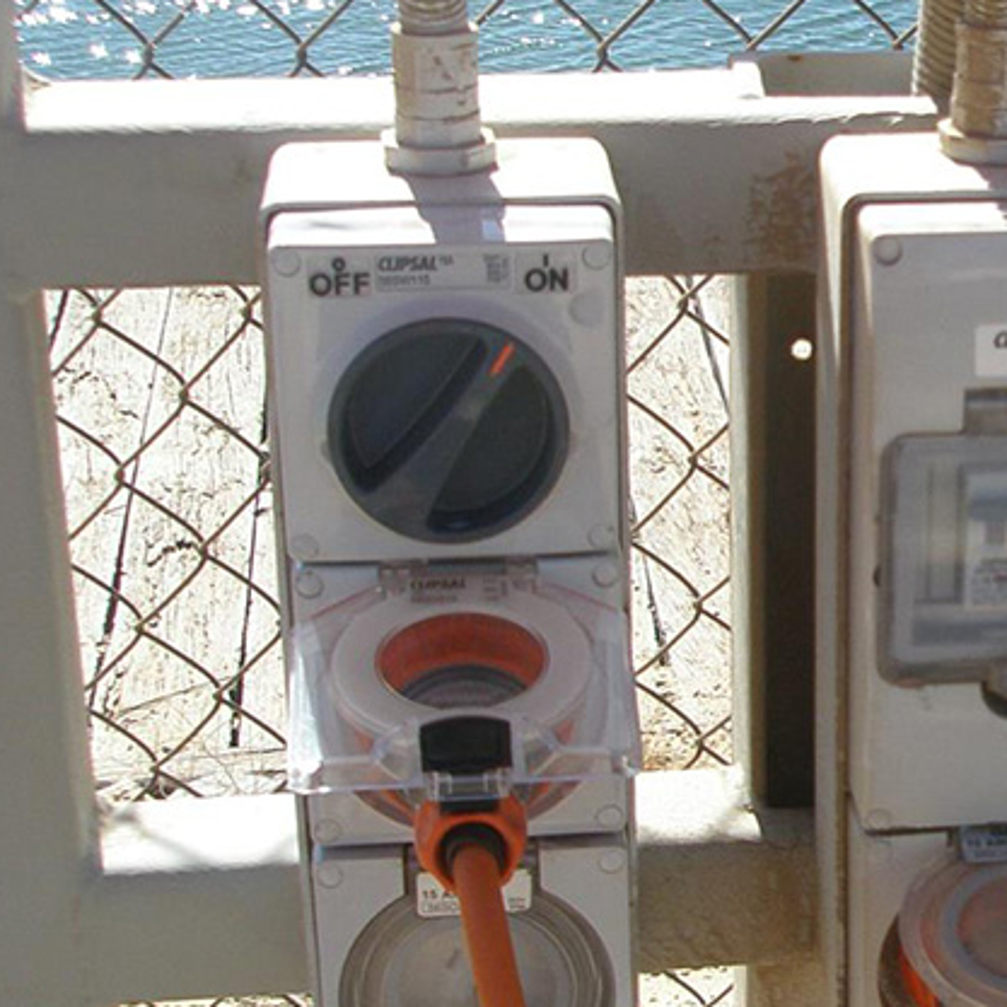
What is the distance between the camera and the black rotary dial near (450, 428) in centimetres? -> I'd estimate 108.7 centimetres.
Camera-to-white weatherproof switch box near (993, 522) range in centimetres? -> 111.1 centimetres from the camera.
Camera-to-spot at (194, 865) range in centimetres? -> 120.7 centimetres or so.
Can you tell how far the spot at (923, 549) is from the camera in centimetres? -> Estimated at 110.8 centimetres.
How far away from the viewer does the spot at (882, 614) sit in centimetres? -> Its depth is about 111.6 centimetres.
